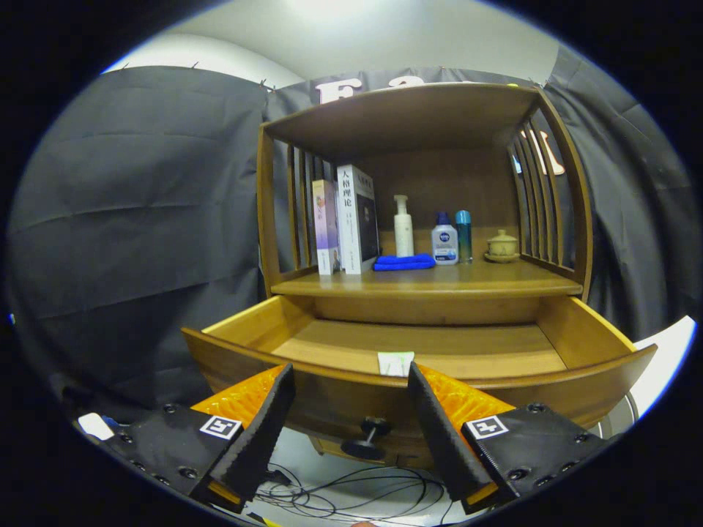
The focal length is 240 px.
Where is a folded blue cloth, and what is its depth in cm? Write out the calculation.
Position in the image: (403, 262)
Opposite edges: (373, 264), (435, 261)
Size in pixels = sqrt((435 - 373)**2 + (264 - 261)**2) = 62 px
Physical size ~ 13.8 cm
Depth = focal length * physical size / size in pixels = 240 * 13.8 / 62 = 53.4 cm
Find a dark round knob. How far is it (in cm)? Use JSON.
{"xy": [373, 427], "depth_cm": 15.6}
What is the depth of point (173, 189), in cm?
67.3
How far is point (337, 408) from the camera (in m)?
0.171
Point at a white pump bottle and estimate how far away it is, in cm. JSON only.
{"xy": [402, 227], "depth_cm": 56.2}
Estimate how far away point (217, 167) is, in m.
0.840
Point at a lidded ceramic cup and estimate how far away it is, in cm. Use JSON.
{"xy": [501, 247], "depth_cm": 47.6}
